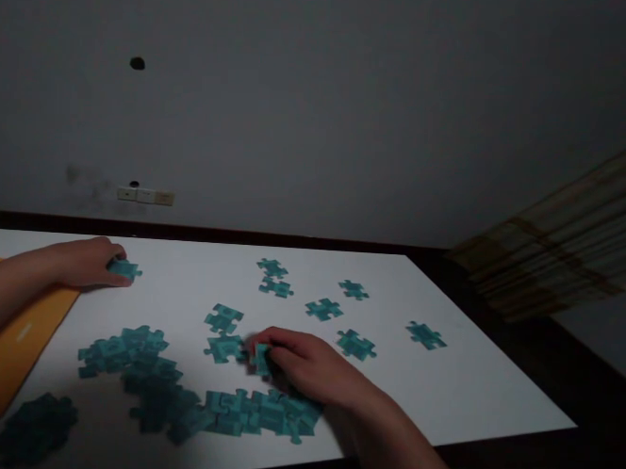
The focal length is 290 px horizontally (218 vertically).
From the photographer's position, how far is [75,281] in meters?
0.280

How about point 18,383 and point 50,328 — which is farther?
point 50,328

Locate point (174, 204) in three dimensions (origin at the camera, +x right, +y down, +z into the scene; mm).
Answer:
(-640, -205, 1306)

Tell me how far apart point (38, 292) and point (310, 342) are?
323 mm

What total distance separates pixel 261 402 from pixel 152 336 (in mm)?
171

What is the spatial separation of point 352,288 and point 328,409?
30.0 cm

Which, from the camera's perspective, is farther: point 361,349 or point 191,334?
point 361,349

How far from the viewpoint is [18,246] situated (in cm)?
34.4

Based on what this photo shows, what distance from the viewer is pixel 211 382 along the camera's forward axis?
306 mm

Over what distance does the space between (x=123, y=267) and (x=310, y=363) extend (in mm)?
329

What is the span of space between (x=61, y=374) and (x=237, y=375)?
0.683ft

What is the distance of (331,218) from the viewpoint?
191.2cm

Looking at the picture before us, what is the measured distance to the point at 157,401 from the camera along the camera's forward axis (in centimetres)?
25.7

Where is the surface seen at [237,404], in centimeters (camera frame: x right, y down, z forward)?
(-7.9, 26.0, 29.8)

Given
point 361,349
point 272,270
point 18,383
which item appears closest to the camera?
point 18,383

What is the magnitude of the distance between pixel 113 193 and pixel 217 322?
1.131m

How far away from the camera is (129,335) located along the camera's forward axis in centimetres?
30.3

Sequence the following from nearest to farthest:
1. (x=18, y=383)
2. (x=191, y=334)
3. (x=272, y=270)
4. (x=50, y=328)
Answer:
(x=18, y=383) < (x=50, y=328) < (x=191, y=334) < (x=272, y=270)

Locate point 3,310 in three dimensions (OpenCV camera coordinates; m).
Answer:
(-0.292, 0.093, 0.195)

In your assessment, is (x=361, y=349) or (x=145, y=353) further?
(x=361, y=349)

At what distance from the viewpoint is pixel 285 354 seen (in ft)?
1.039

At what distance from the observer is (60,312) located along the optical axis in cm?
27.4

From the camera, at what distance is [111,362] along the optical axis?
0.867 ft
